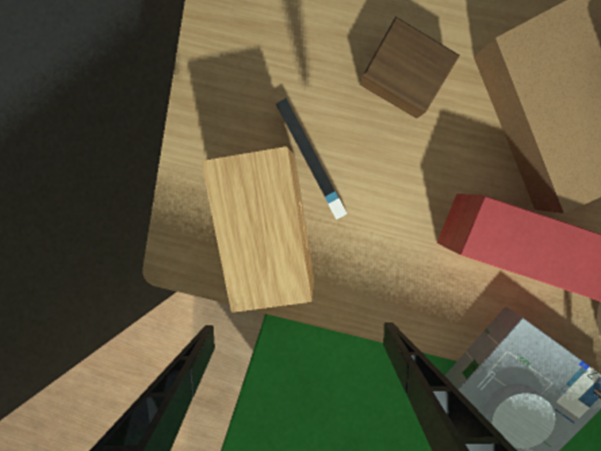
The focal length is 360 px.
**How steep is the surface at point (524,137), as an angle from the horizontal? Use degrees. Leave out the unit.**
90

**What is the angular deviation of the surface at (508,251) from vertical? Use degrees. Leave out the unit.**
90

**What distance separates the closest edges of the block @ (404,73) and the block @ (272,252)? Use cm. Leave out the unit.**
6

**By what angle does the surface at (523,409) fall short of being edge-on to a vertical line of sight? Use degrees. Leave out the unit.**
90

